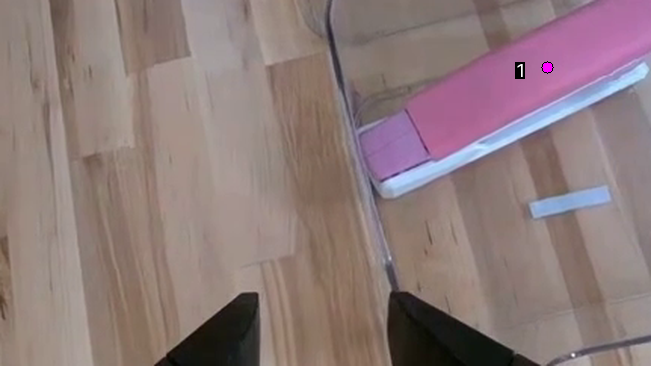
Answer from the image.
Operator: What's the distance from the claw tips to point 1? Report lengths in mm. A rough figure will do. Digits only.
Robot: 173
